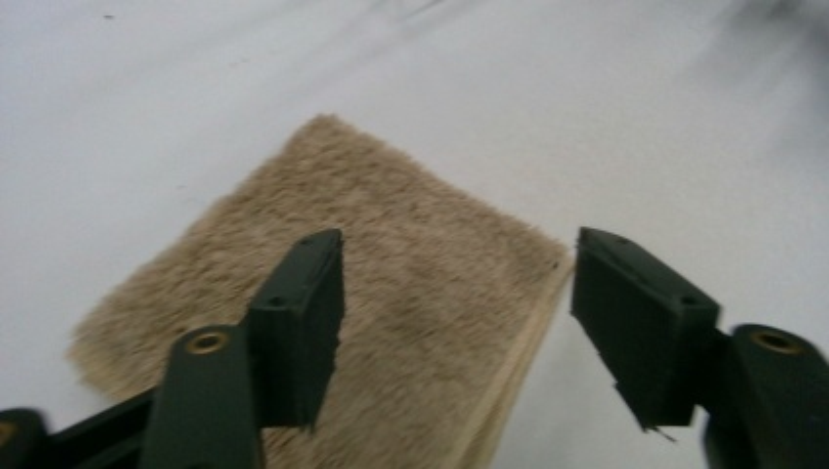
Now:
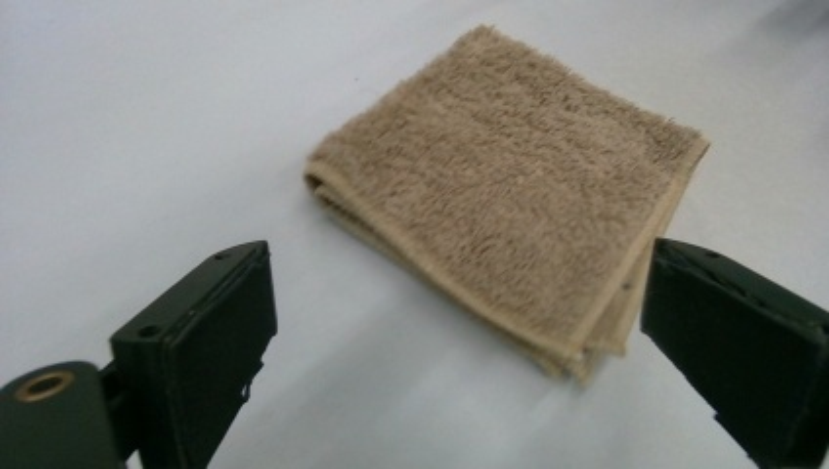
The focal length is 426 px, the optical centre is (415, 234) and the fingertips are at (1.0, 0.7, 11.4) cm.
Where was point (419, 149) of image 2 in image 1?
[220, 302]
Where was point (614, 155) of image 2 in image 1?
[464, 284]
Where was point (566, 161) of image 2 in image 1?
[403, 299]
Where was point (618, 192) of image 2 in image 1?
[463, 339]
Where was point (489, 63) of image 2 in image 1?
[325, 166]
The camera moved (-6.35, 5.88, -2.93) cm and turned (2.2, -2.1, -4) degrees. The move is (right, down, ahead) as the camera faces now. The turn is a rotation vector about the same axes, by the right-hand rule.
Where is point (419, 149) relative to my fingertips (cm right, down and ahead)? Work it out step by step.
Match in image 1: (220, 302)
Lens distortion: small
With the camera's turn undone = (220, 302) rotated by (-2.2, 2.1, 4) degrees = (233, 304)
Disparity in x = 233 - 419 = -186 px
Pixels from centre = 233 - 415 = -182 px
Depth = (focal length * move right - pixels from centre * move ahead) / disparity = (426 * (-6.35) - (-182) * (-2.93)) / (-186) = (-2705.1 - 533.26) / (-186) = -3238.36 / (-186) = 17.4 cm
Right of the camera = (x - centre x) * depth / focal length = (419 - 415) * 17.4 / 426 = 0.2 cm
Down from the camera = (y - centre y) * depth / focal length = (149 - 234) * 17.4 / 426 = -3.5 cm
From the fingertips = (right, down, depth) - fingertips = (0.2, -3.5, 17.4) - (1.0, 0.7, 11.4) = (-0.8, -4.2, 6.0) cm
Between the fingers? no
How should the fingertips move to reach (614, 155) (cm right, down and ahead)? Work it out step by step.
Match in image 1: (464, 284)
Lens distortion: small
With the camera's turn undone = (464, 284) rotated by (-2.2, 2.1, 4) degrees = (476, 305)
Disparity in y = 305 - 155 = 150 px
Pixels from centre = 305 - 234 = 71 px
Depth = (focal length * move down - pixels from centre * move ahead) / disparity = (426 * 5.88 - 71 * (-2.93)) / 150 = (2504.88 - (-208.03)) / 150 = 2712.91 / 150 = 18.1 cm
Right of the camera ~ 8.6 cm
Down from the camera ~ -3.4 cm
From the fingertips = (right, down, depth) - fingertips = (8.6, -3.4, 18.1) - (1.0, 0.7, 11.4) = (7.6, -4.1, 6.7) cm
Between the fingers? no
